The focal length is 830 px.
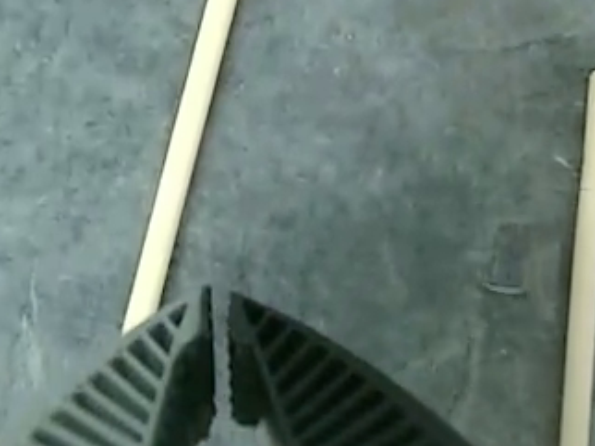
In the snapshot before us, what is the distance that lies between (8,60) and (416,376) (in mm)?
104

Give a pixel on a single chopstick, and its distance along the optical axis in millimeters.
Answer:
(200, 78), 164 millimeters

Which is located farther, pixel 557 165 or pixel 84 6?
pixel 557 165

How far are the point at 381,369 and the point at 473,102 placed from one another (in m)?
0.059

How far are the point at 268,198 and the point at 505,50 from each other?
6.0 centimetres

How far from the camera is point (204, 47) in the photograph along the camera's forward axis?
0.163m

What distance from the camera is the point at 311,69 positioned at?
0.556 feet

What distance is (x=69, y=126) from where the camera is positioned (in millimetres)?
161

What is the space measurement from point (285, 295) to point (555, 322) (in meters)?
0.060

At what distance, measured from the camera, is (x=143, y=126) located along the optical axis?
163mm

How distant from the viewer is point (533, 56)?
0.588 ft

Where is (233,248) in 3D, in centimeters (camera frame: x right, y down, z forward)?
(-1.3, 0.5, 16.9)

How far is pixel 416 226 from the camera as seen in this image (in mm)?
176

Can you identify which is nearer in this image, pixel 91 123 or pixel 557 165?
pixel 91 123

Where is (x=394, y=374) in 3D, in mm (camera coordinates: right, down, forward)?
(20, 32, 177)

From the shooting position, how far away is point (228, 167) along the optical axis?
0.167 m

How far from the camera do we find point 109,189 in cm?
16.3
